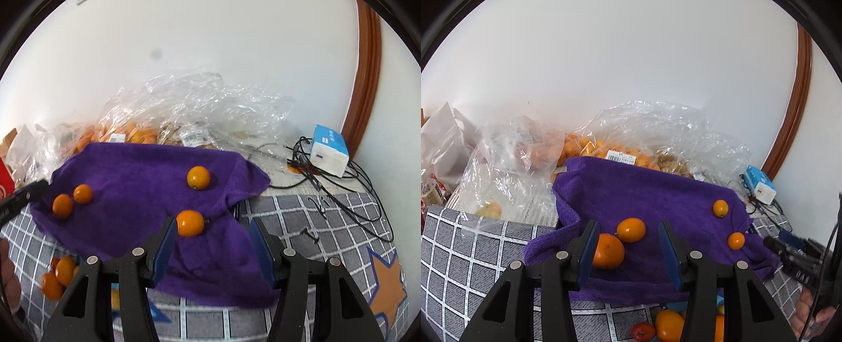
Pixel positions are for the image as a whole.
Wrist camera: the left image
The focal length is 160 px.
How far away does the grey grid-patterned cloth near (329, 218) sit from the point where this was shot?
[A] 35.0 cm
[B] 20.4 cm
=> [B]
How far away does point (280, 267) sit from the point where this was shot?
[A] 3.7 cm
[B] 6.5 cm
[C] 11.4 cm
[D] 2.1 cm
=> [B]
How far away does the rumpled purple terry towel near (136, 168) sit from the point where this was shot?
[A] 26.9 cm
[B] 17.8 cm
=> [A]
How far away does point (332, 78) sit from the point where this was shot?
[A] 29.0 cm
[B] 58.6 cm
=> [A]
